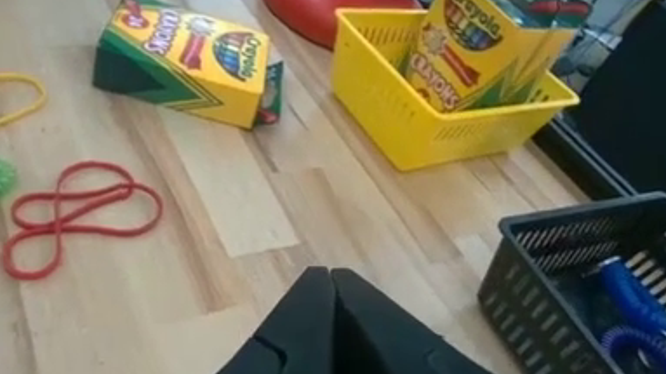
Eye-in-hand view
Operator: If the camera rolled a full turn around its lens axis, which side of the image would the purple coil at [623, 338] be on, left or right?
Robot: Right.
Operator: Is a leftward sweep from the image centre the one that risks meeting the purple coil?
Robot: No.
